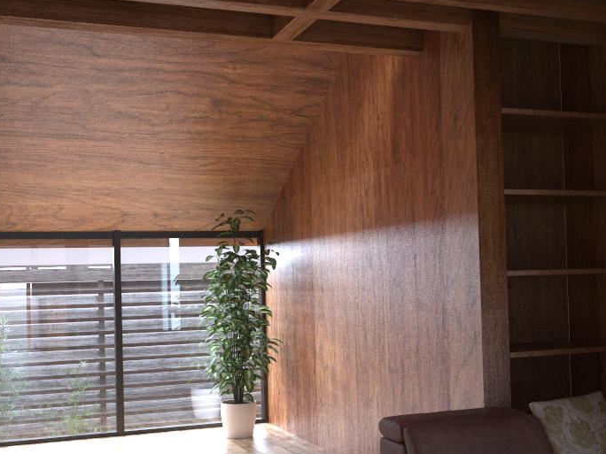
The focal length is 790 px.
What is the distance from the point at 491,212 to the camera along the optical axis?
143 inches

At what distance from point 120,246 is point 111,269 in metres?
0.19

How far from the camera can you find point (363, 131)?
470 cm

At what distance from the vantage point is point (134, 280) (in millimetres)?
5995

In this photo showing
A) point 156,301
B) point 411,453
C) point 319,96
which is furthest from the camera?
point 156,301

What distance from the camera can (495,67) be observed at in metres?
3.71

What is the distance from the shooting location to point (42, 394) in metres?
5.68

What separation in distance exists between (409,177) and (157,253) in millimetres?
2579

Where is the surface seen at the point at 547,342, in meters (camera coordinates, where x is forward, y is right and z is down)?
(4.16, 1.28, 0.61)

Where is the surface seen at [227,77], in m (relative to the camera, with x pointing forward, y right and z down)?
(4.89, -0.47, -0.92)

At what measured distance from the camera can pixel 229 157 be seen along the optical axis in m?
5.53

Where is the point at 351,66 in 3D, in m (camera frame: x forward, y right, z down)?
(4.86, 0.29, -0.98)

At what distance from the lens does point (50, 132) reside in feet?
16.2

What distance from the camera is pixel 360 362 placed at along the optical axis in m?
4.73

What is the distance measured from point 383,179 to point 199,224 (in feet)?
6.86

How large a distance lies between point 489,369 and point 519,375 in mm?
645

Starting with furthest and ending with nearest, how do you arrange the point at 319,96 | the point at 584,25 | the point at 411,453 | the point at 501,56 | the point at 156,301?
1. the point at 156,301
2. the point at 319,96
3. the point at 501,56
4. the point at 584,25
5. the point at 411,453

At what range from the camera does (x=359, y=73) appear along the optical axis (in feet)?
15.6

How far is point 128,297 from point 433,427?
11.3ft

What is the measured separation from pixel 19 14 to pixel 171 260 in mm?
3005

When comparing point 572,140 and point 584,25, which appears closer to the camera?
point 584,25

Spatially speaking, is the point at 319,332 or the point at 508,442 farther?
the point at 319,332

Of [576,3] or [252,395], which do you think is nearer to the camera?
[576,3]
